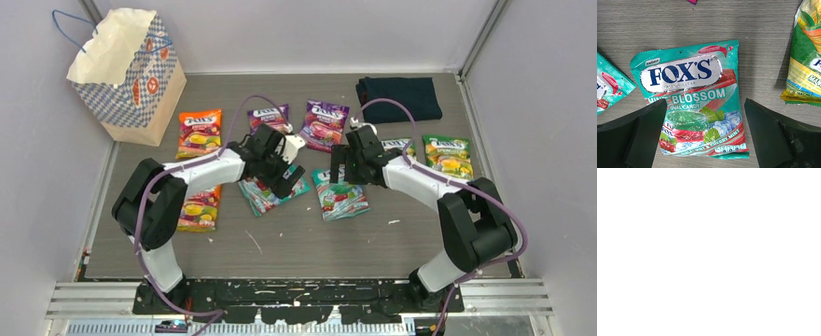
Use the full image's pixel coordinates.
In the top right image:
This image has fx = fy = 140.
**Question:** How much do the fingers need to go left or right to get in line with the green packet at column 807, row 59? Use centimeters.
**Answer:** 10.0 centimeters to the right.

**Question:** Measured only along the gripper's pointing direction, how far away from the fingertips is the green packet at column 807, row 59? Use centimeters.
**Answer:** 2.3 centimeters.

